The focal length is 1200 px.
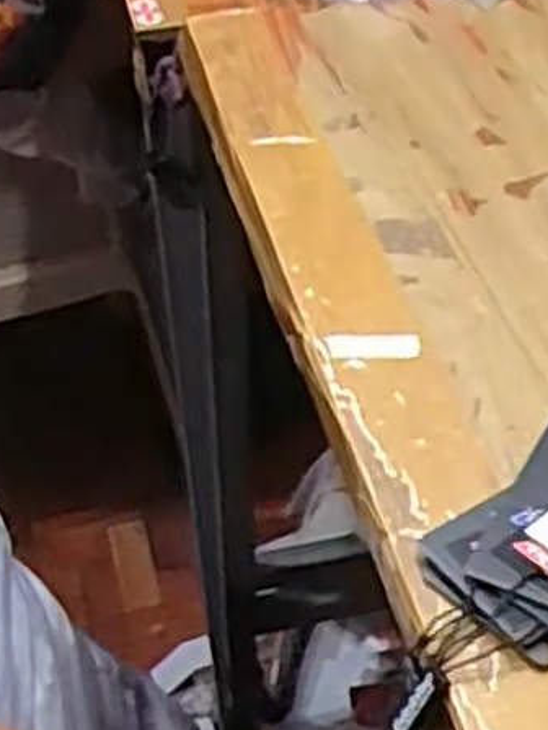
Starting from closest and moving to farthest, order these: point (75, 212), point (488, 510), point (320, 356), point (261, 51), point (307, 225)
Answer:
1. point (488, 510)
2. point (320, 356)
3. point (307, 225)
4. point (261, 51)
5. point (75, 212)

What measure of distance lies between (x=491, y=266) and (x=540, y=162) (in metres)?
0.082

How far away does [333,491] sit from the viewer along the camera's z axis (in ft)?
4.264

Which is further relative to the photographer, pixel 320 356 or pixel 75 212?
pixel 75 212

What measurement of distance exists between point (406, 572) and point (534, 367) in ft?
0.353

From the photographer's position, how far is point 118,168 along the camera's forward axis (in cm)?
119.5

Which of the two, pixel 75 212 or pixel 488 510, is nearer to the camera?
pixel 488 510

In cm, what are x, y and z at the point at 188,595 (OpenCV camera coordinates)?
(-10.2, 27.7, 143.4)

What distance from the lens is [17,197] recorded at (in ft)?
3.959

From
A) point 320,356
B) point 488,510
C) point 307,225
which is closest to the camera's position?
point 488,510

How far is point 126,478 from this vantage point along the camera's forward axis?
1486 mm

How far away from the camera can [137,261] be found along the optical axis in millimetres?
1264

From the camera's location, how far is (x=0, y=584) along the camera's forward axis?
88.2cm

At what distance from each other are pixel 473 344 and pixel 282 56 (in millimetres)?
230

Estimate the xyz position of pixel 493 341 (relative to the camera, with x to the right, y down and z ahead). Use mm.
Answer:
(84, -9, 454)

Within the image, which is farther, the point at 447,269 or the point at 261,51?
the point at 261,51

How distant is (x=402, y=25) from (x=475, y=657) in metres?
0.395

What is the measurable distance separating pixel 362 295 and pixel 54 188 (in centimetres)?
78.8

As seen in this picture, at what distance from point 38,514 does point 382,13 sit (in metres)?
1.002

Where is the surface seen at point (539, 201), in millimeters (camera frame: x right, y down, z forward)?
(118, -73, 526)

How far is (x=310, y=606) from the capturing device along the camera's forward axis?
3.249 ft

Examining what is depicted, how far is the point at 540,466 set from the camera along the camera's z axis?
400mm

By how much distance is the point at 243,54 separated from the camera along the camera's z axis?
24.04 inches
